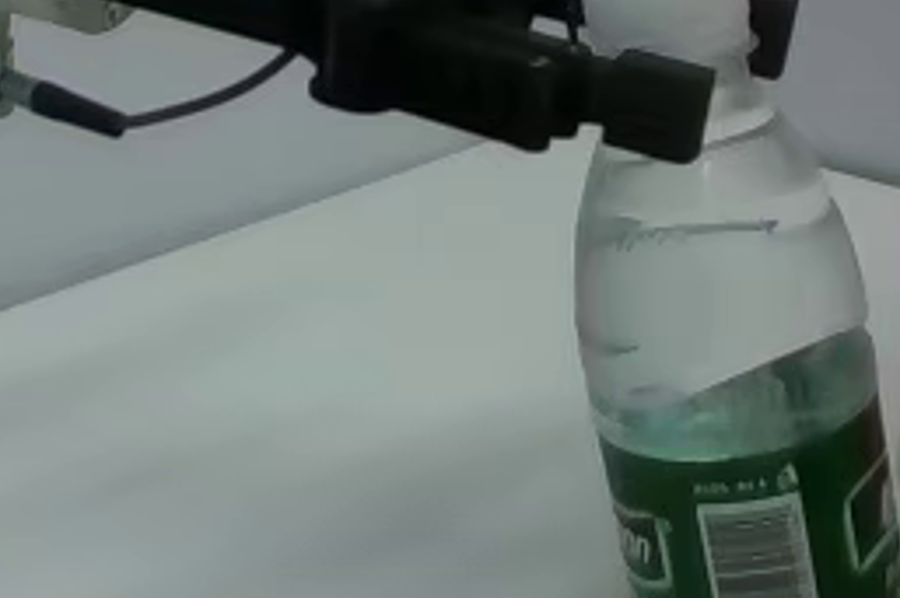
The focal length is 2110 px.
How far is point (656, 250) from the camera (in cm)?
43.2
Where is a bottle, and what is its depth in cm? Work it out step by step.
Pixel: (723, 299)
Opposite edges: (589, 392), (869, 345)
Span in pixels = √((869 - 589)² + (392 - 345)²) = 284 px
Physical span ≈ 5.9 cm
Depth = focal length × physical span / span in pixels = 2110 × 5.9 / 284 = 43.8 cm
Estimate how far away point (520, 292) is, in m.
0.811
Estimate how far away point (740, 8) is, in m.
0.421
